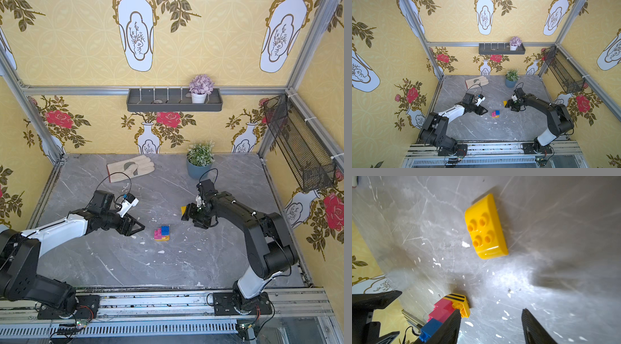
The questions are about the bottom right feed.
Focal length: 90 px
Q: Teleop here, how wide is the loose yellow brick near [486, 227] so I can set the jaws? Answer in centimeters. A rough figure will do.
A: Approx. 4 centimeters.
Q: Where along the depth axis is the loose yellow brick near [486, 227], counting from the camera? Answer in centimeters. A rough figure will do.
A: Approx. 10 centimeters.
